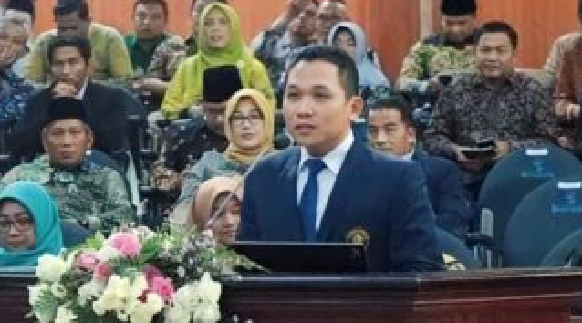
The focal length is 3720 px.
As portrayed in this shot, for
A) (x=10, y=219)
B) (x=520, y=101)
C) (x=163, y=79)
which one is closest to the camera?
(x=10, y=219)

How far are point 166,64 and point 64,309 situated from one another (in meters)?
11.6

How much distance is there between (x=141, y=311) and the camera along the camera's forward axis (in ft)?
25.2

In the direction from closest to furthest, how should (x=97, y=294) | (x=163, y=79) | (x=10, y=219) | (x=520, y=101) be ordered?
1. (x=97, y=294)
2. (x=10, y=219)
3. (x=520, y=101)
4. (x=163, y=79)

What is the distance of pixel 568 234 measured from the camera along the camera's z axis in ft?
43.3

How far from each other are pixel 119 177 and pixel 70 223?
1.21 metres

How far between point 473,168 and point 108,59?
3.96 meters

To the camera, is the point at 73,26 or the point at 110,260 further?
the point at 73,26

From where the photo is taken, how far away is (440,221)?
13632mm

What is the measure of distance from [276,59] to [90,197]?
5.59 metres

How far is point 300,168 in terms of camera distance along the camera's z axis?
8646 millimetres

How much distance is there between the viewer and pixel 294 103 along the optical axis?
874 centimetres

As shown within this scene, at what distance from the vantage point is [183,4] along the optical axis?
2460 centimetres

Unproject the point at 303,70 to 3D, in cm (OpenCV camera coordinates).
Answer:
(3, -21, 869)

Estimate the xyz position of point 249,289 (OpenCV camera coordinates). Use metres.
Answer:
(-0.09, 0.27, 7.78)

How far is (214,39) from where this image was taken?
56.6 ft

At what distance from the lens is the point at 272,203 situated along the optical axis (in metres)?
8.67

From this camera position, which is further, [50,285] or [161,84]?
[161,84]

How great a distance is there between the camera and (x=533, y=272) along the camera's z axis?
26.6 feet

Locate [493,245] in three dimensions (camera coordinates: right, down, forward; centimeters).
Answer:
(72, 30, 1319)

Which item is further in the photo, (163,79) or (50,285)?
(163,79)

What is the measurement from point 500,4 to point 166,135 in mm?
9735

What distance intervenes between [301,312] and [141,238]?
0.44m
